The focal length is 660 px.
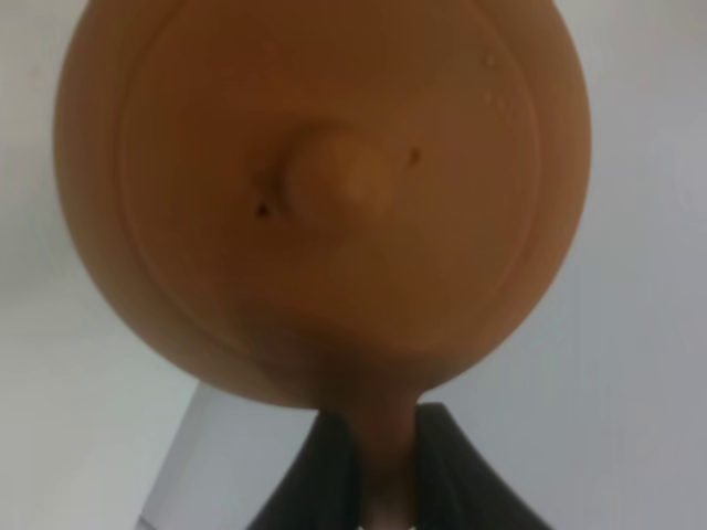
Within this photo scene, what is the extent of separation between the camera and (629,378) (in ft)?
1.131

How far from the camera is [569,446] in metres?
0.350

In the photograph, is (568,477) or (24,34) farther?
(568,477)

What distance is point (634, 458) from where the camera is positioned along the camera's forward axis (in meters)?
0.360

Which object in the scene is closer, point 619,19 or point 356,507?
point 356,507

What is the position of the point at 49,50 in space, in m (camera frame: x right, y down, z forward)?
(-0.071, -0.051, 0.158)

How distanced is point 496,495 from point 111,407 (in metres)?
0.201

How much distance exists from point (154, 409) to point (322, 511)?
0.702ft

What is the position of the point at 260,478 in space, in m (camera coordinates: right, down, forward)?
(-0.048, 0.111, 0.356)

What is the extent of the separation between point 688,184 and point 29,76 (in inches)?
11.20

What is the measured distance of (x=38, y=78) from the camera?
159 millimetres

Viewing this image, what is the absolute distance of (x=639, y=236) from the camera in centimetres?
32.2

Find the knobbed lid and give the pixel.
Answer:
(330, 182)

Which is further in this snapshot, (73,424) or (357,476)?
(73,424)

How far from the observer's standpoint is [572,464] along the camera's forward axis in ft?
1.158

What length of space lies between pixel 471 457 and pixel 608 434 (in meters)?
0.289

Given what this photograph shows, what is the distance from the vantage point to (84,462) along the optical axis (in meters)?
0.255

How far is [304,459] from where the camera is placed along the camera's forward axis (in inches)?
3.81
